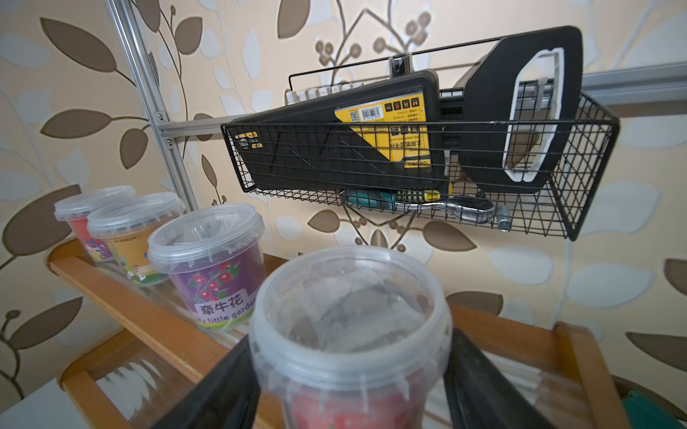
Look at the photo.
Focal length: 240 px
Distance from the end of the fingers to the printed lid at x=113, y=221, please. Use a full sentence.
Distance from the claw tips to the printed lid at x=113, y=221 is estimated at 8.9 in.
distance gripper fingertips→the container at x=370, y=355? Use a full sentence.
The container at x=370, y=355 sits 1.4 in from the gripper's fingertips.
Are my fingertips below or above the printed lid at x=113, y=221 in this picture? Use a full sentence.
In the picture, the fingertips are below the printed lid at x=113, y=221.
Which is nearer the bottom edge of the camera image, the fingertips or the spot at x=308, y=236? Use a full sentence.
The fingertips are closer to the bottom edge than the spot at x=308, y=236.
